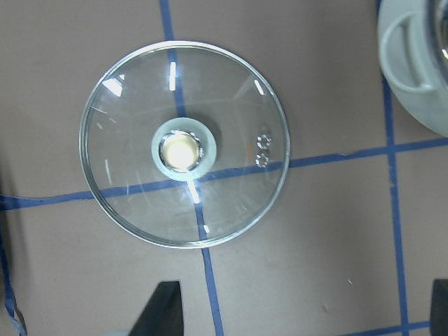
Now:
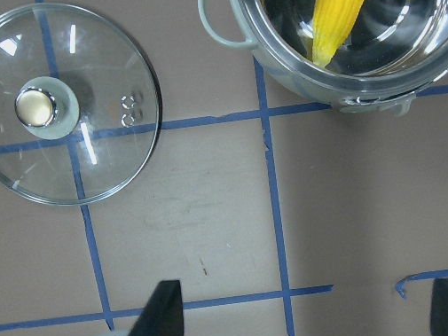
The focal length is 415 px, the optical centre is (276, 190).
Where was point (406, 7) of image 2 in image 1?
out of view
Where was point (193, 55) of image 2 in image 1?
[324, 93]
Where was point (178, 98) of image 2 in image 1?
[307, 136]
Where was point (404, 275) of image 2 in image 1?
out of view
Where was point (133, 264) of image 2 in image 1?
[253, 304]
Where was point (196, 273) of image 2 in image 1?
[316, 311]
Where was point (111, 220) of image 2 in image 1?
[232, 260]
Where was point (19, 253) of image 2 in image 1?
[135, 297]
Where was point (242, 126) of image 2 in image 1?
[369, 162]
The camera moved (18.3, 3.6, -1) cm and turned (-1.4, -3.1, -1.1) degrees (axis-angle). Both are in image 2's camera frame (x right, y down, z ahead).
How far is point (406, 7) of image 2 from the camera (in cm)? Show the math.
Same point in image 1: out of view, so can't triangulate
Depth ≈ 44.4 cm
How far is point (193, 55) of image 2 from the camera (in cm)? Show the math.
Same point in image 1: (324, 93)
Lens distortion: small
Corrected for the turn = (324, 93) rotated by (1.4, 3.1, 1.1) degrees = (349, 83)
Parallax in x = 349 - 193 = 156 px
Pixels from centre = 349 - 276 = 73 px
Depth = (focal length · move right - pixels from centre · move ahead) / parallax = (415 · 18.3 - 73 · (-1)) / 156 = (7594.5 - (-73)) / 156 = 7667.5 / 156 = 49.2 cm
